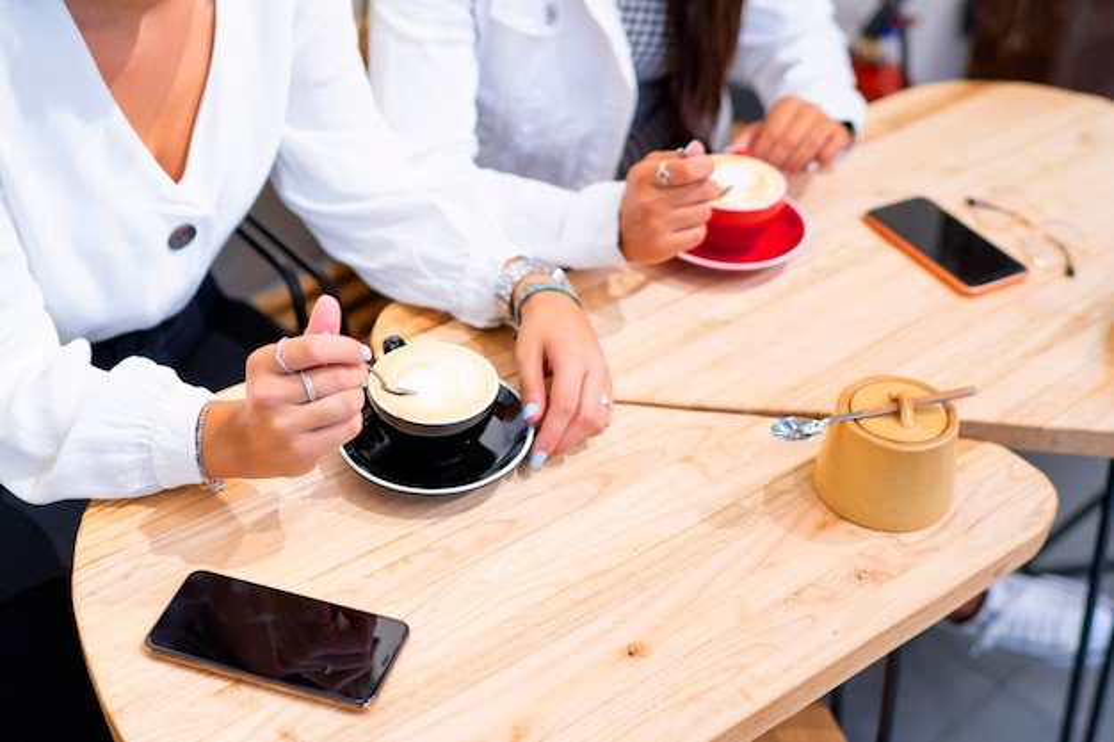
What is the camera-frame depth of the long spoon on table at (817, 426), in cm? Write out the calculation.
Edges: (770, 429), (974, 395)
Physical span across the view: about 22.0 cm
Span in the image = sqrt((974 - 770)^2 + (429 - 395)^2) = 207 px
Focal length: about 1130 px
Depth = focal length * physical span / span in the image = 1130 * 22.0 / 207 = 120.1 cm
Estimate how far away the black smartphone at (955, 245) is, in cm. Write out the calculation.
Edges: (864, 216), (1026, 272)
Physical span across the view: about 23.2 cm
Span in the image = sqrt((1026 - 864)^2 + (272 - 216)^2) = 171 px
Depth = focal length * physical span / span in the image = 1130 * 23.2 / 171 = 153.3 cm
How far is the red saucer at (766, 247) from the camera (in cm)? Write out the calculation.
Edges: (689, 263), (800, 207)
Physical span across the view: about 16.7 cm
Span in the image = sqrt((800 - 689)^2 + (263 - 207)^2) = 124 px
Depth = focal length * physical span / span in the image = 1130 * 16.7 / 124 = 152.2 cm
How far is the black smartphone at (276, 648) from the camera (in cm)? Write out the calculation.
Edges: (163, 610), (390, 670)
Physical span across the view: about 21.0 cm
Span in the image = sqrt((390 - 163)^2 + (670 - 610)^2) = 235 px
Depth = focal length * physical span / span in the image = 1130 * 21.0 / 235 = 101.0 cm
